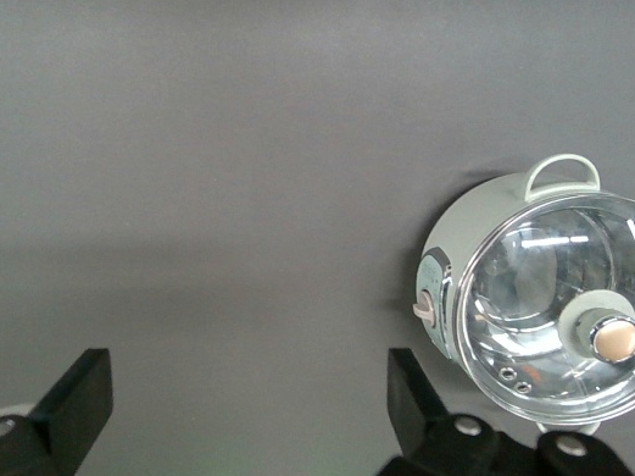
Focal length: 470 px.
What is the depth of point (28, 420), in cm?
11.6
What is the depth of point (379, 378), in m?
0.62
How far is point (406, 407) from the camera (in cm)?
12.4
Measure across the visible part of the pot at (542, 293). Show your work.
Actual size ≈ 26.3 cm
Edge pixels: (535, 165), (535, 421)
Apparent size = 421 - 165 = 256 px
